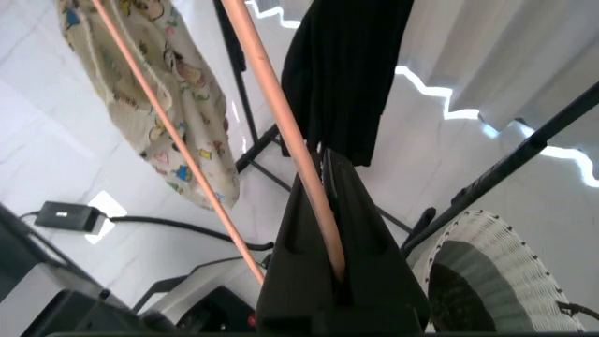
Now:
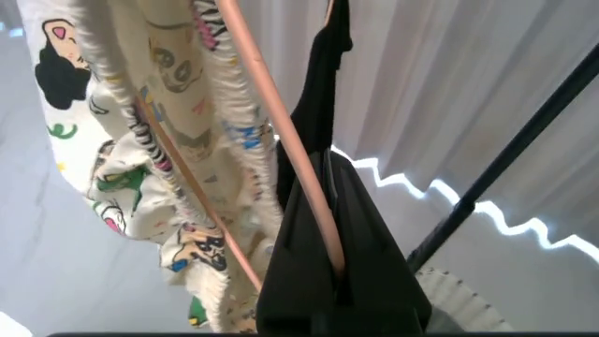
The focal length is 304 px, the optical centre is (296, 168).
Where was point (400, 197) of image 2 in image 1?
[469, 135]
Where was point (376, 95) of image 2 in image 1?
[464, 10]
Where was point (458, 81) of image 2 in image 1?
out of view
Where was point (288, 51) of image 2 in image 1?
out of view
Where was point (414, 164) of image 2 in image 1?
[494, 99]
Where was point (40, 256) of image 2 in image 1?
[125, 148]
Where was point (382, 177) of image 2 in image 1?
[451, 109]
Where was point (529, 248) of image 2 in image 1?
out of view
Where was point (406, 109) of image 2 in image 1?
[499, 30]
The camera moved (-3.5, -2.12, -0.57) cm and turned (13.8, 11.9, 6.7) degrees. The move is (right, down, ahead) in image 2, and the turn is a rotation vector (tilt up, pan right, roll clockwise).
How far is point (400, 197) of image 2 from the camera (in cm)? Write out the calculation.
Same point in image 1: (469, 135)
Lens distortion: small
Corrected for the turn = (469, 135) rotated by (-13.8, -11.9, -6.7) degrees = (392, 194)
Shift in x = 392 - 400 = -8 px, too small to triangulate
Estimated depth ≈ 144.7 cm
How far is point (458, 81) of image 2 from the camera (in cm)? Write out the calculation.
Same point in image 1: out of view, so can't triangulate
Estimated depth ≈ 105.4 cm
